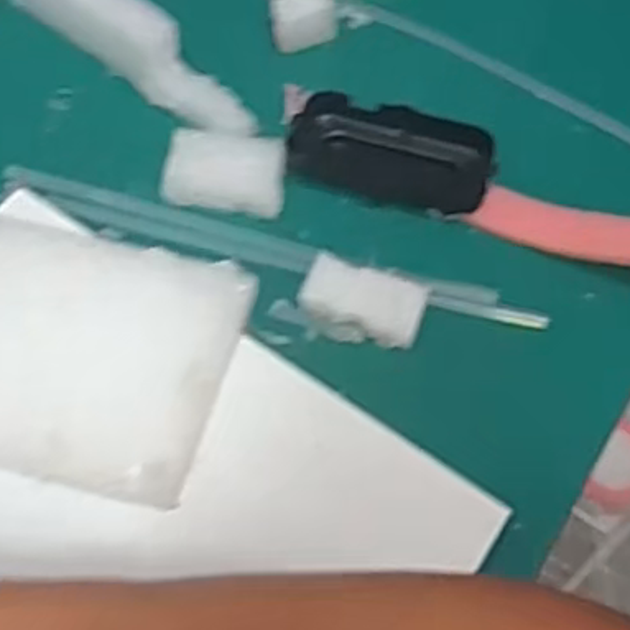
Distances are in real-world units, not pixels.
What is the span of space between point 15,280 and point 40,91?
146 mm

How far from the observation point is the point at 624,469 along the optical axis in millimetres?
1211

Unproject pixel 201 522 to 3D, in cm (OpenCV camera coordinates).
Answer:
(-4.9, 9.0, 44.9)

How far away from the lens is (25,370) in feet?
1.487

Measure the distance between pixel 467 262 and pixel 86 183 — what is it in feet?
0.695

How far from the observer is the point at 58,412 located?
44.9cm

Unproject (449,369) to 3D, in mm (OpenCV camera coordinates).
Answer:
(68, 27, 492)

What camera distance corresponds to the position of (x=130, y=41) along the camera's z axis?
0.534 meters

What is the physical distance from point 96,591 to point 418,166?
0.274 m

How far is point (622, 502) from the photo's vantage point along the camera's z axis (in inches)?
47.47

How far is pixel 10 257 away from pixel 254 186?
0.127m

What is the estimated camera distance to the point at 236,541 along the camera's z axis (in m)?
0.448

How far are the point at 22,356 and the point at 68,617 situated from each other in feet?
0.421

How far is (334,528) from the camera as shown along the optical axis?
0.448m

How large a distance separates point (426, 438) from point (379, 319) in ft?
0.203

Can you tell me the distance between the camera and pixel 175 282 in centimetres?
46.5

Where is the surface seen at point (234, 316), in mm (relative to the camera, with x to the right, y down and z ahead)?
(-38, 0, 470)

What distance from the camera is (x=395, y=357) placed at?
1.615 feet
